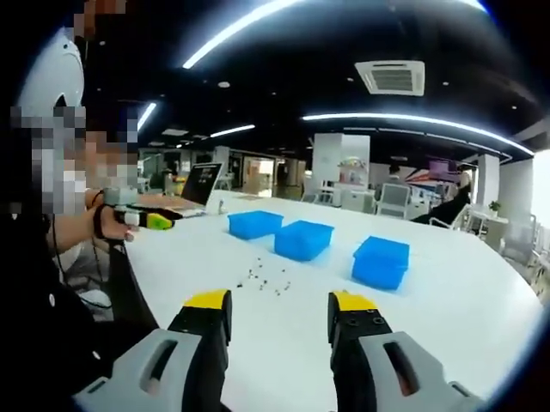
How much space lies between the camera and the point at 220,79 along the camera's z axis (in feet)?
8.10

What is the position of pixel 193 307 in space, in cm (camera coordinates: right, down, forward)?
(-4.6, 5.4, 7.9)

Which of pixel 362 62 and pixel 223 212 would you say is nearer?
pixel 223 212

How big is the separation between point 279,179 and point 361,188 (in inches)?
81.80

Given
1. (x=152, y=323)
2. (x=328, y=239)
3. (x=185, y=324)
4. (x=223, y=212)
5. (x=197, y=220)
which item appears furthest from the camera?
(x=223, y=212)

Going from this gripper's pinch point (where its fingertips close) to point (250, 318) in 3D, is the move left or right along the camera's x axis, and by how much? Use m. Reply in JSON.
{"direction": "left", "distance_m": 0.053}

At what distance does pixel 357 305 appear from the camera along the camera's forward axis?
3.27 inches

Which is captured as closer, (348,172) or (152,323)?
(152,323)

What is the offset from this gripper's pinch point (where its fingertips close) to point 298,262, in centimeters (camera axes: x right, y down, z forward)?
(3.4, 7.4, 28.6)

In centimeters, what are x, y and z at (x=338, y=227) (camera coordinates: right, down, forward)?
(24.3, 8.4, 72.2)

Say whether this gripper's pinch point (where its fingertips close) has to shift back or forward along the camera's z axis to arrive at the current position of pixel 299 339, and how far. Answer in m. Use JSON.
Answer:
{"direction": "forward", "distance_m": 0.060}

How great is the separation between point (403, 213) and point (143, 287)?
290.4 cm

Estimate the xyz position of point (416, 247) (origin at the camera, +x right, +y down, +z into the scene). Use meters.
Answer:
(0.482, 0.141, 0.494)

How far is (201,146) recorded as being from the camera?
4.70 meters

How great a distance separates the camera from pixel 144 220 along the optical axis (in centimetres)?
26.1

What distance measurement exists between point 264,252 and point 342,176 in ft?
12.96

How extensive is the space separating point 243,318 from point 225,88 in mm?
3691

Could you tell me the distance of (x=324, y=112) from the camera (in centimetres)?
359.9

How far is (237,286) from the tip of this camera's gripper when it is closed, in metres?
0.21

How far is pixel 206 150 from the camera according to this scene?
185.58 inches

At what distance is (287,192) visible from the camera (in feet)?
15.47

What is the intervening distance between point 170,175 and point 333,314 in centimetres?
154.8

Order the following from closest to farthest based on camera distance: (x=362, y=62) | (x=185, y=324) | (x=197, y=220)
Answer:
(x=185, y=324) < (x=197, y=220) < (x=362, y=62)

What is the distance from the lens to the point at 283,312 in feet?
0.80

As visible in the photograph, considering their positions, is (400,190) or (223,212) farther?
(400,190)

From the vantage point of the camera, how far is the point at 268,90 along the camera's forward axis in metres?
2.90

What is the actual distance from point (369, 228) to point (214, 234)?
622mm
